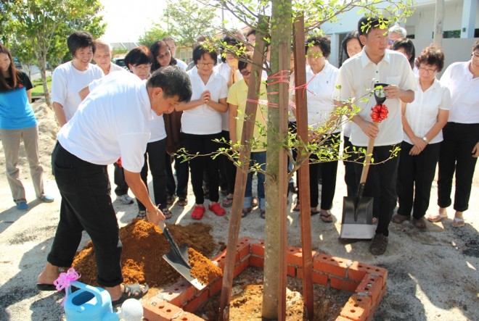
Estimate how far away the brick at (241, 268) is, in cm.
345.3
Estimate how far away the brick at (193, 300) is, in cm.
307.6
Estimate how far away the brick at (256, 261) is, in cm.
354.7
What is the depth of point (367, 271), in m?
3.102
